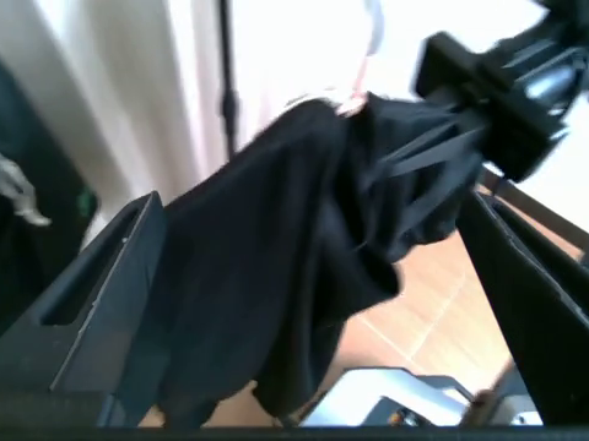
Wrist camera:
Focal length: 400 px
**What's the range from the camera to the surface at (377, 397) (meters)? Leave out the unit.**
1.001

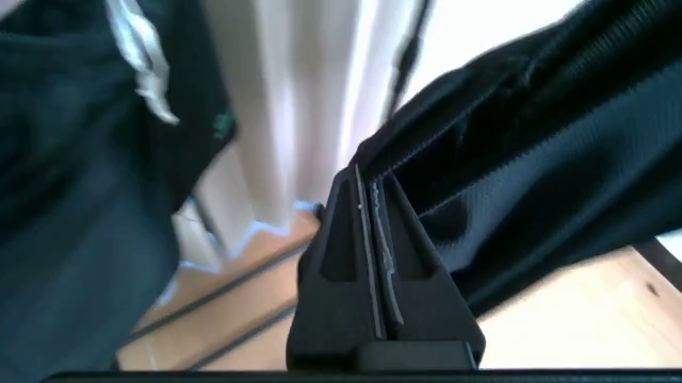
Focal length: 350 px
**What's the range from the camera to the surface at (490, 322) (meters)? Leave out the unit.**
1.166

